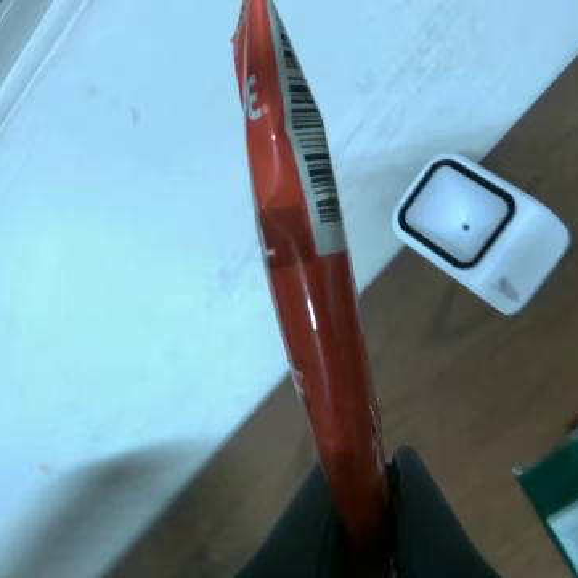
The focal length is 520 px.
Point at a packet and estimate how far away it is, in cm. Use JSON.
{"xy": [286, 143], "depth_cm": 6.7}
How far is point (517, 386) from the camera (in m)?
0.433
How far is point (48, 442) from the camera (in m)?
0.520
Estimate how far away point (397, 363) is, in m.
0.512
